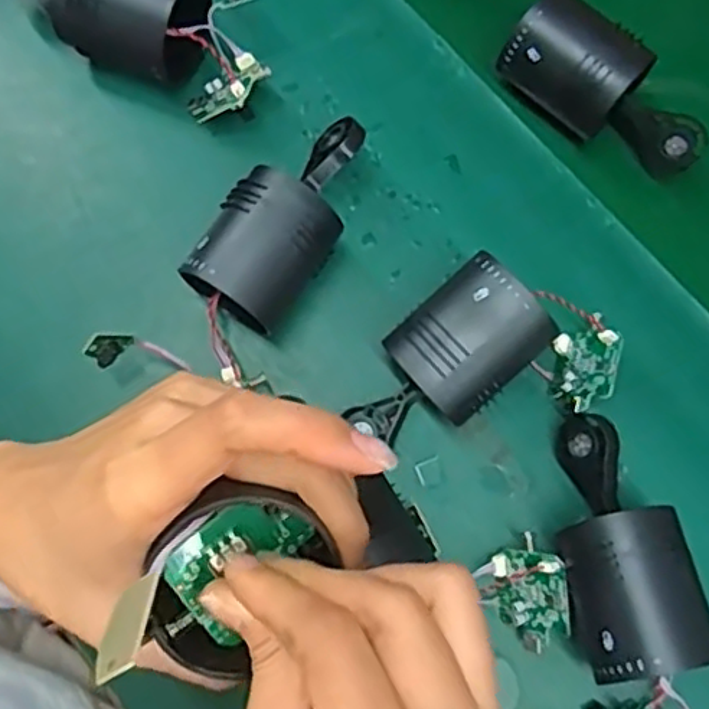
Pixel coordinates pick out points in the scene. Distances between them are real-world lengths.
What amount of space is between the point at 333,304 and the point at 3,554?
219 millimetres

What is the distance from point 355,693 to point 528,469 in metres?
0.245

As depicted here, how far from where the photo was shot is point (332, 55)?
45.6 cm

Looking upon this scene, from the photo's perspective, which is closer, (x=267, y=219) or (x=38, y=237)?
(x=267, y=219)

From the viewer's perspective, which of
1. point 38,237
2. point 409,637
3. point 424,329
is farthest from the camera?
point 38,237

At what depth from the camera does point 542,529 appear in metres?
0.400

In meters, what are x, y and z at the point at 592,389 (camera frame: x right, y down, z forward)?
(0.115, 0.017, 0.395)

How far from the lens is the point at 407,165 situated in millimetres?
441

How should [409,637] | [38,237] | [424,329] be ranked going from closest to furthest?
1. [409,637]
2. [424,329]
3. [38,237]

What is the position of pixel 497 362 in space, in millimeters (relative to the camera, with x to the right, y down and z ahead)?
(65, 3, 367)

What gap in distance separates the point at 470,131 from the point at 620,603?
253 millimetres

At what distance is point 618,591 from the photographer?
0.344m

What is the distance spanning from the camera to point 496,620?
39.4 cm

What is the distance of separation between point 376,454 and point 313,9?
342 millimetres

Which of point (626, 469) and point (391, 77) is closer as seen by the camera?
point (626, 469)

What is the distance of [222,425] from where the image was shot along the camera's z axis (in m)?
0.200

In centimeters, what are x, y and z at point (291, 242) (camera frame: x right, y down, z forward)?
(-2.9, -5.2, 37.5)

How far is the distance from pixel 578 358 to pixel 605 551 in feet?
0.328

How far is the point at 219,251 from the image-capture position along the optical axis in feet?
1.228

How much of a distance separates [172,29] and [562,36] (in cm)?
20.0

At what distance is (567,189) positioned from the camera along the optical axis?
440 millimetres

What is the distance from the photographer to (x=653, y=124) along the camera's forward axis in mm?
426
